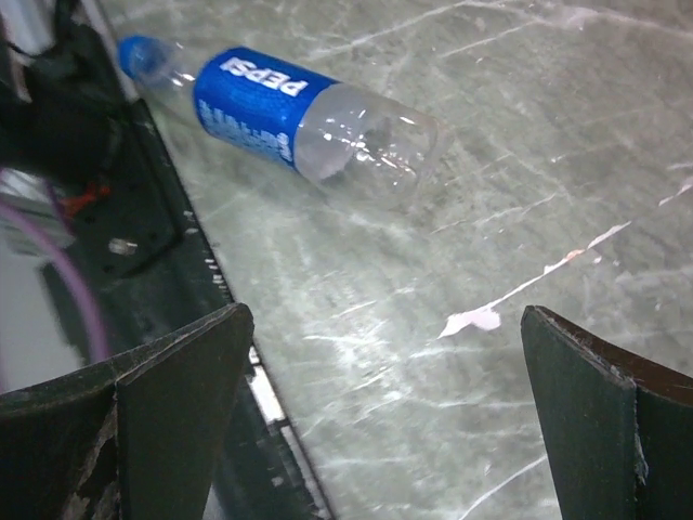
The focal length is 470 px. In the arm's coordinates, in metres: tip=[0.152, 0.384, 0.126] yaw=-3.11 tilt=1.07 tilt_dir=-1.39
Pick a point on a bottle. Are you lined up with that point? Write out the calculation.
Bottle: pixel (353, 140)
Where the gripper would land if it went straight down: (449, 328)
Gap right in the image: about -0.040 m
Gap up in the image: about 0.093 m
Image right, in the arm's axes = (cos(yaw), sin(yaw)) = (cos(-3.11), sin(-3.11)) = (-1.000, -0.032)
Image up, in the arm's axes = (-sin(yaw), cos(yaw)) = (0.032, -1.000)
Move = gap right * image right + gap up * image up = -0.040 * (-1.000, -0.032) + 0.093 * (0.032, -1.000) = (0.043, -0.092) m
Target = tip + move = (0.152, 0.384) + (0.043, -0.092) = (0.195, 0.292) m
Length of the move = sqrt(0.043^2 + (-0.092)^2) = 0.102 m
Lined up (within 0.02 m)? 0.102 >= 0.02, so no
